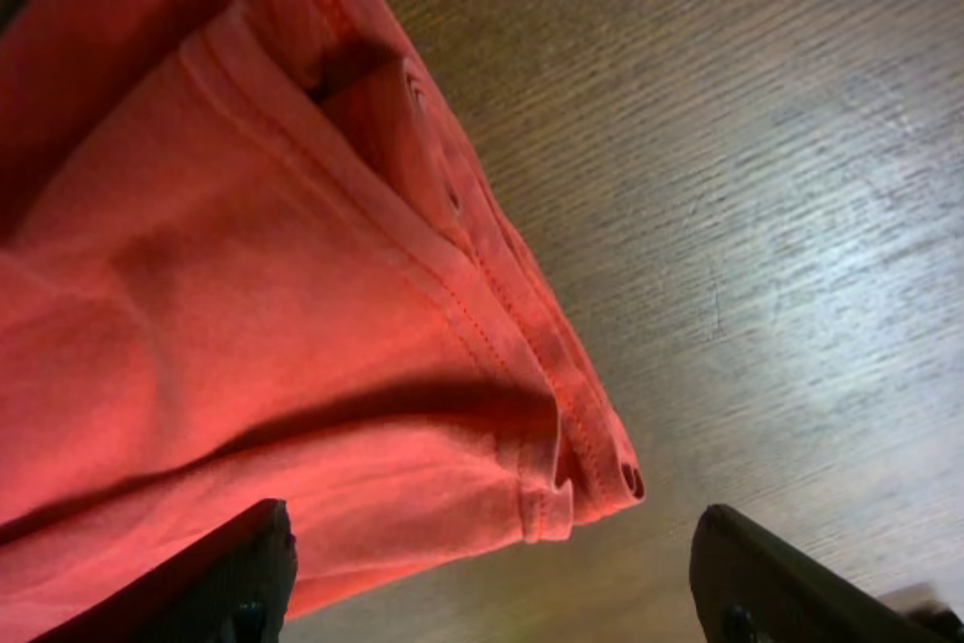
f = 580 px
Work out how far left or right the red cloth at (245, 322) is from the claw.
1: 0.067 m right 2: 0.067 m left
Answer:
2
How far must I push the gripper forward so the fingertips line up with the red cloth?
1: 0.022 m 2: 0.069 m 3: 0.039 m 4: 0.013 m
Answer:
2
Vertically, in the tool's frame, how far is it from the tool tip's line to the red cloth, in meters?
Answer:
0.006 m up
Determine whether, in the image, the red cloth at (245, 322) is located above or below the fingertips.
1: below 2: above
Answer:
2
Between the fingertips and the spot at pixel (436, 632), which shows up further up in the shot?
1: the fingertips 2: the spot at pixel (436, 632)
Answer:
1
